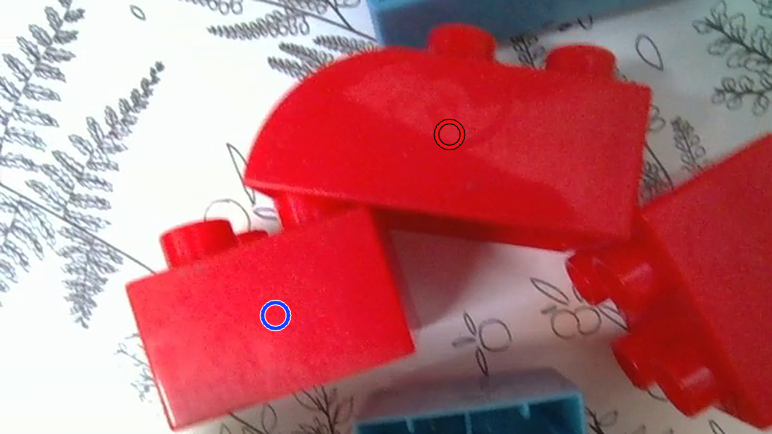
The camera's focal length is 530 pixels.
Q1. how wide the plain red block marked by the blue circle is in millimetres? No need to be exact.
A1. Roughly 19 mm.

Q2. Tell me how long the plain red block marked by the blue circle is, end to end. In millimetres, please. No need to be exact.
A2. Roughly 31 mm.

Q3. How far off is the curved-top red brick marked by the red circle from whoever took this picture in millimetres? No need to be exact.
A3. Roughly 62 mm.

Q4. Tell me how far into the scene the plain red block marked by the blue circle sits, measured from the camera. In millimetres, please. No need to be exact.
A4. Roughly 63 mm.

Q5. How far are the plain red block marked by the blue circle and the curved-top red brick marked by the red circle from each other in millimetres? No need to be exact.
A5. Roughly 30 mm.

